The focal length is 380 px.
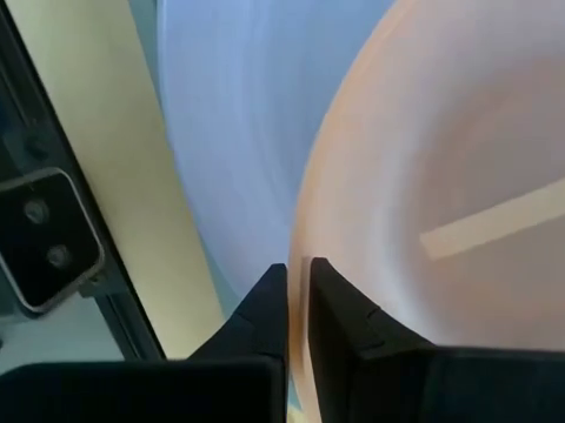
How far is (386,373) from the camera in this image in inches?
1.95

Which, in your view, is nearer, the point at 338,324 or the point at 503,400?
the point at 503,400

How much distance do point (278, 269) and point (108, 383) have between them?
0.211 feet

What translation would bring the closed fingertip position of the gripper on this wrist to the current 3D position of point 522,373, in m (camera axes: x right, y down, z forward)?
(0.019, -0.004, -0.074)

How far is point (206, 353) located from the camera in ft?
0.19

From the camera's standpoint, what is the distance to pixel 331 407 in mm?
73

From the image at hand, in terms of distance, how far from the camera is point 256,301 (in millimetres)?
77

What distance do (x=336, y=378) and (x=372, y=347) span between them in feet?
0.04

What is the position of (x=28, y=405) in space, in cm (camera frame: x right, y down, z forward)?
(-2.4, 1.8, 3.4)

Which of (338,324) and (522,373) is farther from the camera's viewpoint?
(338,324)

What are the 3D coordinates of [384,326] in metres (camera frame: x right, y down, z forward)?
(0.018, 0.020, 0.068)

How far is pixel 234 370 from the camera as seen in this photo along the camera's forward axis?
0.111 feet

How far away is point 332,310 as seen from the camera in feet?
0.24

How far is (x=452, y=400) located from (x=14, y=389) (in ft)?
0.13

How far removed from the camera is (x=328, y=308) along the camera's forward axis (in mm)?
75

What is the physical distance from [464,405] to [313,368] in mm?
52

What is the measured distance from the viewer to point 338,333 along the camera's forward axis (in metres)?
0.07

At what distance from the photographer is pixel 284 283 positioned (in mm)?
88

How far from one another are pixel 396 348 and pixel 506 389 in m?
0.02

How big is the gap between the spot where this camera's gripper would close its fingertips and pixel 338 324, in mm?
42

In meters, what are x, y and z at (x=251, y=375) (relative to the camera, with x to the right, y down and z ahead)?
(-0.003, 0.015, 0.034)

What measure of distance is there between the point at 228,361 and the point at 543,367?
29mm
